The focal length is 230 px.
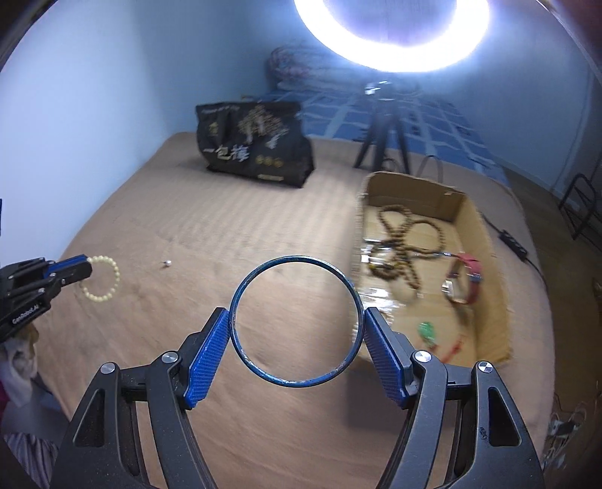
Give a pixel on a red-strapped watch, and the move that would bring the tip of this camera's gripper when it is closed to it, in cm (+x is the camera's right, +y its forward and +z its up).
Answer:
(468, 278), offset (18.1, 6.5, 0.6)

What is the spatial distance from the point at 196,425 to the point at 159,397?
0.191 metres

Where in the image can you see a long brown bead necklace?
(406, 241)

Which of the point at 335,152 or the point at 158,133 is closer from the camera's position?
the point at 335,152

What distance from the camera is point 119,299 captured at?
0.877 ft

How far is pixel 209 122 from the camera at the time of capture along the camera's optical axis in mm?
380

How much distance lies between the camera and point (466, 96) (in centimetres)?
91.7

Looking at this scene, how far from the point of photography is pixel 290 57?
79.6 cm

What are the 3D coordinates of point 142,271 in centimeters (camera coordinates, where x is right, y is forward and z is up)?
(-23.6, 29.7, -3.3)

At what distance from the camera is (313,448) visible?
156 millimetres

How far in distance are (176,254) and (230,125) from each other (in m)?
0.248

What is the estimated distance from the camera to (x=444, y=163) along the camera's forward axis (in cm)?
44.0

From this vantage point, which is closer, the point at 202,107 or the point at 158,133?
the point at 202,107

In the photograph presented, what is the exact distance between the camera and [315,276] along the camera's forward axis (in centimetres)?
27.8

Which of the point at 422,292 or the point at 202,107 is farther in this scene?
the point at 202,107

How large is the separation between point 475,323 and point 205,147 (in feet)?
1.769

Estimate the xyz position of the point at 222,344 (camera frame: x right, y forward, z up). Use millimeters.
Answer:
(-36, 100, -45)

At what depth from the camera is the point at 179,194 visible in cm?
41.1

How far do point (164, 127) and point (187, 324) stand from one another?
0.624 m
